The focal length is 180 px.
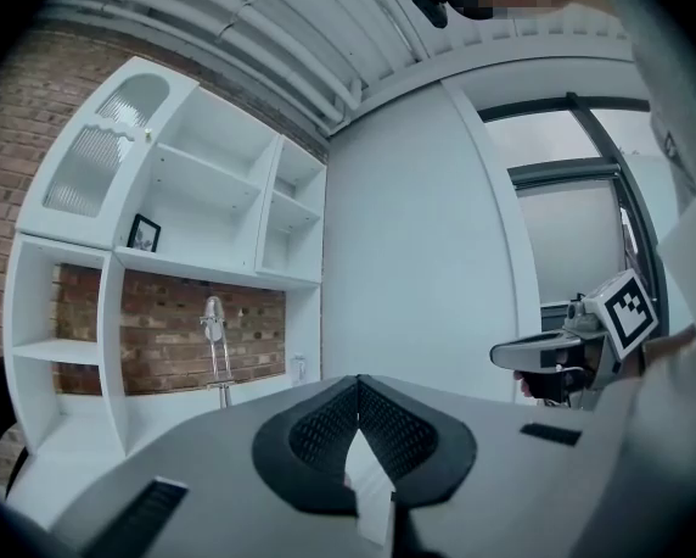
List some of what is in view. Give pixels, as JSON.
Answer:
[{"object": "lamp", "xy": [214, 345]}]

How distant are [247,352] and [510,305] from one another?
3.787ft

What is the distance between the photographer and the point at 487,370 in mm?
593

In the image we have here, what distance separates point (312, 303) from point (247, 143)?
0.799 meters

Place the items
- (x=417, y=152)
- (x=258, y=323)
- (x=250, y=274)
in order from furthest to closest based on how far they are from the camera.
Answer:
(x=417, y=152), (x=258, y=323), (x=250, y=274)

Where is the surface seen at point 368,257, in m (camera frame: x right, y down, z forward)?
(0.114, -0.121, 1.034)

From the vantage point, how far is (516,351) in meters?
0.155

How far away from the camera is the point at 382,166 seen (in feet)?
3.484

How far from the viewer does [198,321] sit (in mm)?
623

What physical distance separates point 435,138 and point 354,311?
1128 millimetres

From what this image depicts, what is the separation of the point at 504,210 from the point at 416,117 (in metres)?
0.875

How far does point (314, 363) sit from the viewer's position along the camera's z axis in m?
0.733

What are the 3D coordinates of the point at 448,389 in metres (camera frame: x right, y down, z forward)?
(0.437, 0.483, 0.672)

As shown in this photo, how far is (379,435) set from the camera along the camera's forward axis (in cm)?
7.9

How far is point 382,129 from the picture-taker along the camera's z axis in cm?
111.1

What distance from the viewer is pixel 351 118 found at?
3.914 ft

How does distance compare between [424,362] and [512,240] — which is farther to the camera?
[424,362]

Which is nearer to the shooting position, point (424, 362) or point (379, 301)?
point (424, 362)
